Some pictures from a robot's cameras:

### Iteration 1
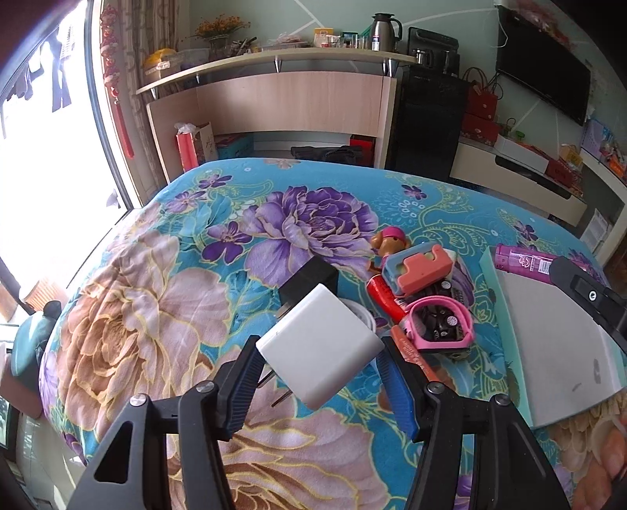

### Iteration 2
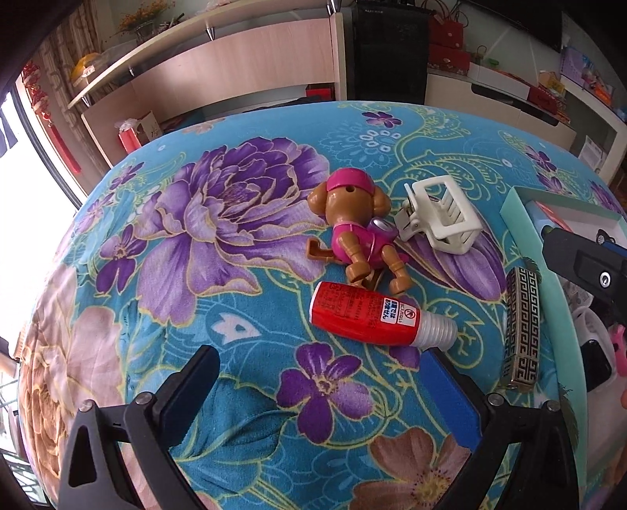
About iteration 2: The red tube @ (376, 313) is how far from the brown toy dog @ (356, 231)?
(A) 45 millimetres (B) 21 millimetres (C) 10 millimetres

(A) 45 millimetres

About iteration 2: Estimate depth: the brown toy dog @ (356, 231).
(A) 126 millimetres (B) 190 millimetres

(A) 126 millimetres

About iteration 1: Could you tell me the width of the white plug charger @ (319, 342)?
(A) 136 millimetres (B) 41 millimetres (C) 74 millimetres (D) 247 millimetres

(B) 41 millimetres

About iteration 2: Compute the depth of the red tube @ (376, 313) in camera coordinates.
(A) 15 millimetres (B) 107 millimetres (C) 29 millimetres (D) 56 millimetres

(B) 107 millimetres

